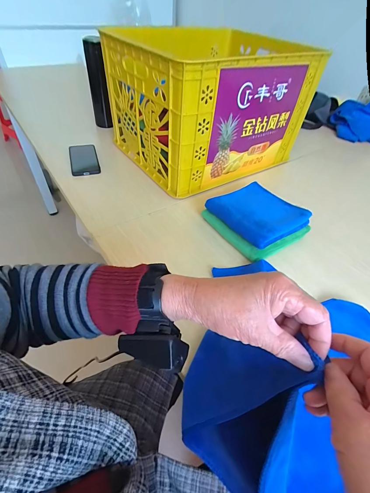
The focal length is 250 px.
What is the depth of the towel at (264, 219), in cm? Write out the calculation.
Edges: (204, 204), (311, 215)
True size ≈ 23.0 cm
Size in pixels = √((311 − 204)² + (215 − 204)²) = 108 px
Distance from the camera = focal length × true size ÷ size in pixels = 250 × 23.0 ÷ 108 = 53.2 cm
